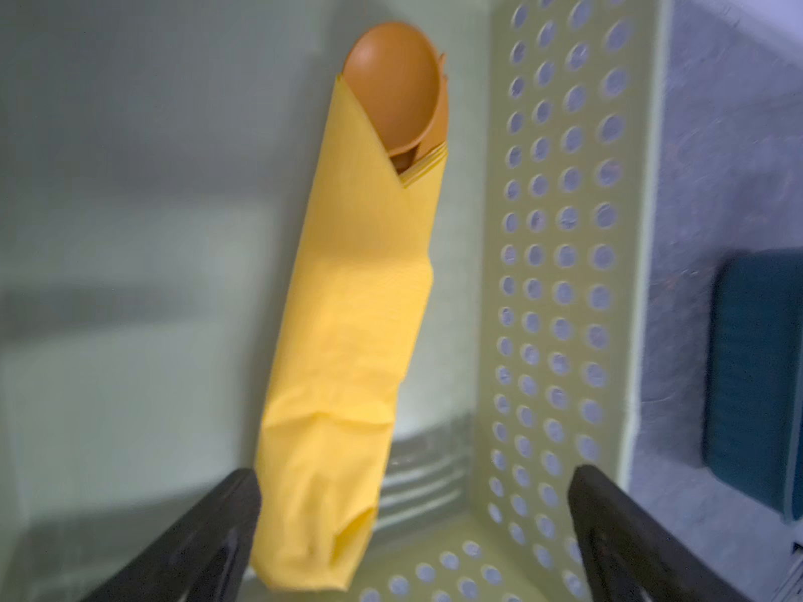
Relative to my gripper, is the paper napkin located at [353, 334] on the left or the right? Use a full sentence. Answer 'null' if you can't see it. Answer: To center on the paper napkin located at [353, 334], the arm must translate left.
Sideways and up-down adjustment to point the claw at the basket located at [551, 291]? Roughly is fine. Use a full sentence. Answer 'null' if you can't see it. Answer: The horizontal and vertical correction to target the basket located at [551, 291] is 6 centimeters right and 2 centimeters up.
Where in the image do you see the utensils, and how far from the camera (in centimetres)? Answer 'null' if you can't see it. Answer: [392, 78], 13 centimeters
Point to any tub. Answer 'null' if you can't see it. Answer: [779, 375]
